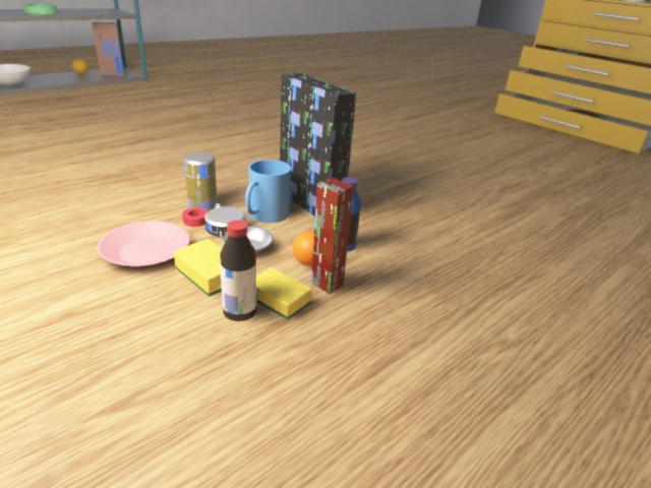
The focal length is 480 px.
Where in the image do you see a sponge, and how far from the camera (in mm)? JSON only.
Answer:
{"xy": [282, 293], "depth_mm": 799}

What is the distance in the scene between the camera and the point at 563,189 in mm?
1354

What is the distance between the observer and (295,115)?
1063 millimetres

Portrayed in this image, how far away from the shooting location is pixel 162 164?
1315 millimetres

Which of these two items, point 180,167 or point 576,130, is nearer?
point 180,167

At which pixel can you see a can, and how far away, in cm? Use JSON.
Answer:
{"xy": [221, 219], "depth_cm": 99.8}

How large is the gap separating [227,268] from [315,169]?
404 mm

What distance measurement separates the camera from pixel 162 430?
1.952 feet

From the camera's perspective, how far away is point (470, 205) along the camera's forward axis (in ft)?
4.000

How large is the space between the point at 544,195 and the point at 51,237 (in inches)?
47.45

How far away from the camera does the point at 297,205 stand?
115.3 centimetres

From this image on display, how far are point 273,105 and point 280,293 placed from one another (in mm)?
1278

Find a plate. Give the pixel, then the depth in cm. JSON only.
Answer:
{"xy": [142, 243], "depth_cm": 95.4}

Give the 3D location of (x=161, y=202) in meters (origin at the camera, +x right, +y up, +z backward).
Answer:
(-0.384, 0.096, -1.119)

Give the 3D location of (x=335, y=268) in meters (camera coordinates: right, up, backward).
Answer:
(0.017, -0.044, -0.838)

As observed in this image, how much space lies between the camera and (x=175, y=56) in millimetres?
2603

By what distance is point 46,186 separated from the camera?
115.1 cm

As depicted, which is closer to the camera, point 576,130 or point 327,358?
point 327,358

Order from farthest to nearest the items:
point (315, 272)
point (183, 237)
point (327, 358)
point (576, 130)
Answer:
point (576, 130) → point (183, 237) → point (315, 272) → point (327, 358)

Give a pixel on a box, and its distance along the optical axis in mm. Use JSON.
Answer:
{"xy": [331, 234], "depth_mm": 800}

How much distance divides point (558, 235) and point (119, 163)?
1.137m
